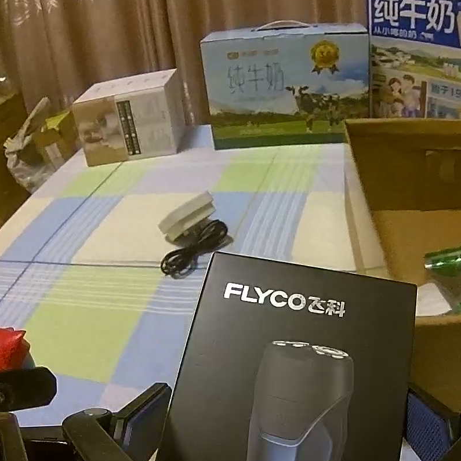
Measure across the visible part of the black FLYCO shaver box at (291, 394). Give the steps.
Real size ≈ 6.9 cm
Endpoints: (178, 376), (404, 413)
Apparent size = √((404 − 178)² + (413 − 376)²) = 229 px
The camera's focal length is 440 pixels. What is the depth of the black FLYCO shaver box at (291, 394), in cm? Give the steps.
Depth = focal length × real size ÷ apparent size = 440 × 6.9 ÷ 229 = 13.3 cm
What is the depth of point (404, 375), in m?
0.128
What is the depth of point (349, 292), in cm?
14.0
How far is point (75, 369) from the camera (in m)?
0.388
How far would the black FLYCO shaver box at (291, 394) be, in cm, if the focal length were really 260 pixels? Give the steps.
Depth = focal length × real size ÷ apparent size = 260 × 6.9 ÷ 229 = 7.8 cm
